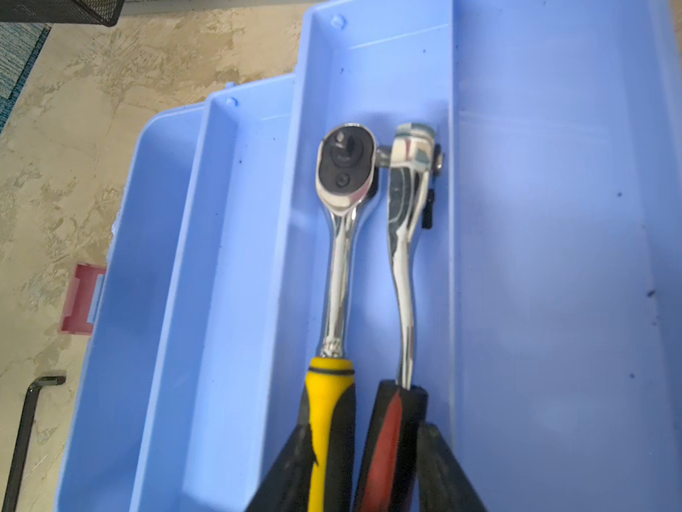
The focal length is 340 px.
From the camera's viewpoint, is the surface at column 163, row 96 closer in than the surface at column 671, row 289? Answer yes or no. No.
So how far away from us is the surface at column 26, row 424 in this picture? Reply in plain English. About 35.3 centimeters.
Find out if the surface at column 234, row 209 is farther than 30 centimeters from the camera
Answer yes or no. No.
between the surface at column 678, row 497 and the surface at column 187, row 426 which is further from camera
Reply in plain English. I think the surface at column 187, row 426.
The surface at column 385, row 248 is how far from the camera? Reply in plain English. Estimated at 12.7 centimeters.
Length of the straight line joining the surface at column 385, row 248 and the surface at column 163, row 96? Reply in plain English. Estimated: 39.0 centimeters.
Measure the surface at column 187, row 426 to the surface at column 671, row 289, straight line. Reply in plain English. Somewhere around 21.2 centimeters.
